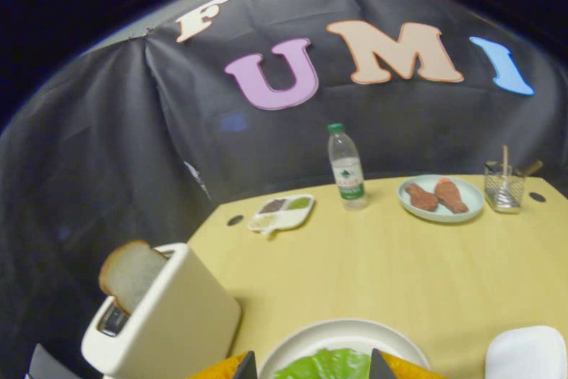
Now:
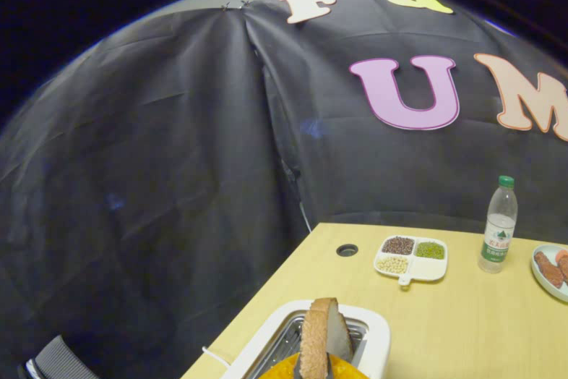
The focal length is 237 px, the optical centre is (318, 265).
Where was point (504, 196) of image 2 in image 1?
[337, 141]
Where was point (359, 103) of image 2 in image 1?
[237, 97]
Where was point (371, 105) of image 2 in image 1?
[246, 96]
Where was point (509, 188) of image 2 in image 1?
[341, 133]
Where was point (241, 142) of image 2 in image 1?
[144, 153]
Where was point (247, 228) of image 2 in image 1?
[162, 223]
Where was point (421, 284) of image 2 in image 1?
[285, 232]
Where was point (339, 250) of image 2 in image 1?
[229, 222]
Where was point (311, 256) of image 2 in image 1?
[207, 232]
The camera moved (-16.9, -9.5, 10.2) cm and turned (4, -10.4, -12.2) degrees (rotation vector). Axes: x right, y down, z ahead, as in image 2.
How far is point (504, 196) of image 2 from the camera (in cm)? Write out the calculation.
Same point in image 1: (337, 141)
Lens distortion: too large to triangulate
Depth by eye ~ 33.4 cm
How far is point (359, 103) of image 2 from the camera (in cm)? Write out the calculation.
Same point in image 1: (237, 97)
Lens distortion: too large to triangulate
Depth by eye ~ 58.6 cm
